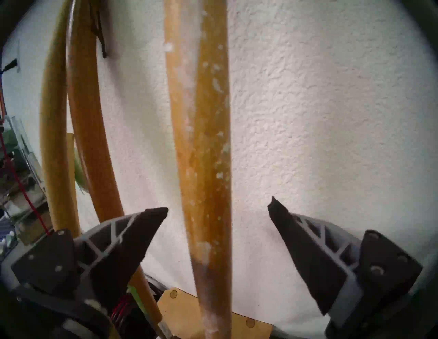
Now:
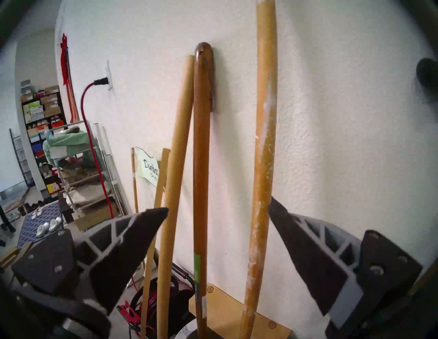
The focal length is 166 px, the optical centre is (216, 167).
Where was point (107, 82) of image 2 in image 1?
[16, 63]
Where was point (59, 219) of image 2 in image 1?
[12, 233]
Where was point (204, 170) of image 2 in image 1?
[95, 156]
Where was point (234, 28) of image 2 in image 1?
out of view
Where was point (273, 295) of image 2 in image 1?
[245, 298]
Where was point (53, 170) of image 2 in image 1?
out of view
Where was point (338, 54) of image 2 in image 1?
out of view
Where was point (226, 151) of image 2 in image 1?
[140, 119]
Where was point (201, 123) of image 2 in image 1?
[76, 69]
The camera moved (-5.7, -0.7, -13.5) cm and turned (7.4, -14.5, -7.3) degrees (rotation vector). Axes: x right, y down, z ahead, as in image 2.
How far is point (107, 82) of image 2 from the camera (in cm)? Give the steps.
In image 1: (16, 63)
Lens distortion: too large to triangulate
Estimated depth ≈ 65.2 cm
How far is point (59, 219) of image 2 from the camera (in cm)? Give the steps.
In image 1: (12, 233)
Lens distortion: too large to triangulate
Estimated depth ≈ 186.8 cm
